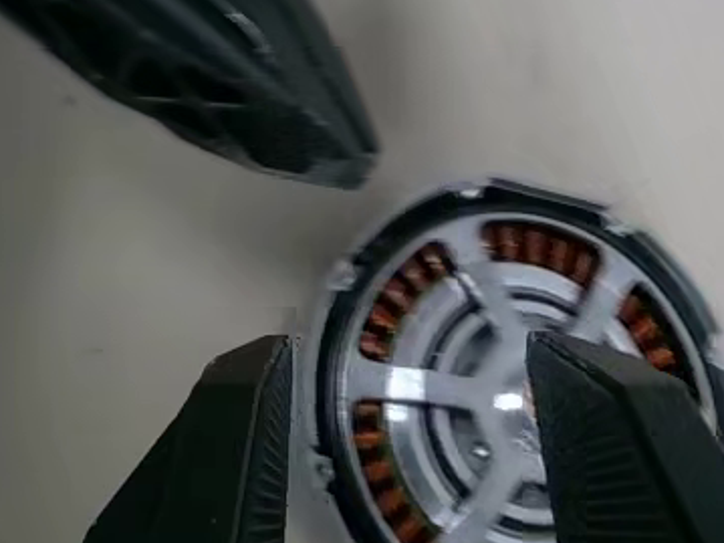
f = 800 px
Query: Is the point at column 491, row 364 nearer to the point the photo was taken from than the point at column 47, row 39? (Y/N)
Result: N
Query: Measure how far the point at column 47, row 39 and the point at column 499, row 406 are from each other.
Result: 9.9 cm
Query: Checking: how far is the point at column 499, row 406 from my camera right now?
Result: 14.9 cm
Query: Guess how far the point at column 434, row 257 is from the lens.
Result: 15.5 cm
